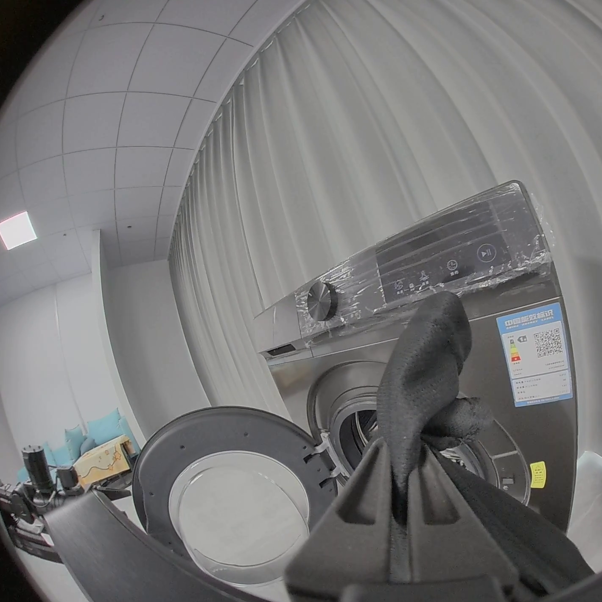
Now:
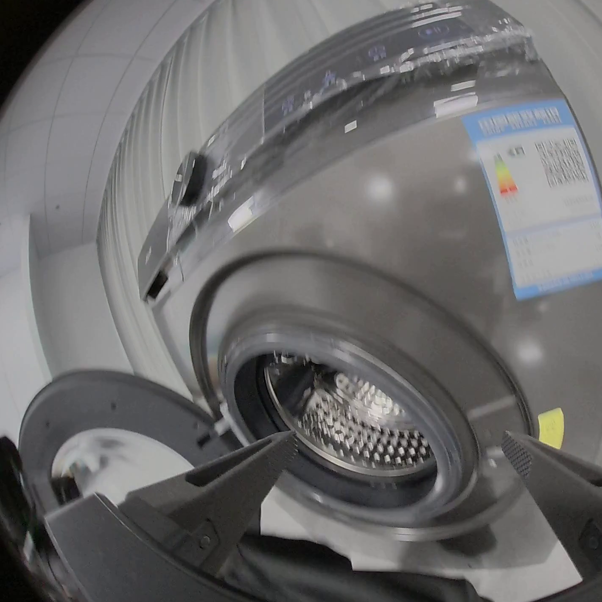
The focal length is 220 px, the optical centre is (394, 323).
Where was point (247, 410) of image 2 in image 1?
[343, 438]
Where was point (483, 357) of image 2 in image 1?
[498, 430]
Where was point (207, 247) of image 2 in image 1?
[336, 347]
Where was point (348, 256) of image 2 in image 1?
hidden
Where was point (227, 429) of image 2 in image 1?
[324, 449]
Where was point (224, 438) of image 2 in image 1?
[321, 455]
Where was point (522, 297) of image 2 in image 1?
[518, 405]
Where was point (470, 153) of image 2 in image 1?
[497, 338]
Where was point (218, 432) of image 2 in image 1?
[318, 451]
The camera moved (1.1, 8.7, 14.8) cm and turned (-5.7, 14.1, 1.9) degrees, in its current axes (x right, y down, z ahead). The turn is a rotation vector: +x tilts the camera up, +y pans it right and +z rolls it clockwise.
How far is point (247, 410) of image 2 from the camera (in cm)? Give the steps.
Same point in image 1: (343, 438)
Lens distortion: too large to triangulate
Estimated depth ≈ 28.6 cm
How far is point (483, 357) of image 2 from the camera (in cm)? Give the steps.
Same point in image 1: (498, 430)
Lens distortion: too large to triangulate
Estimated depth ≈ 14.7 cm
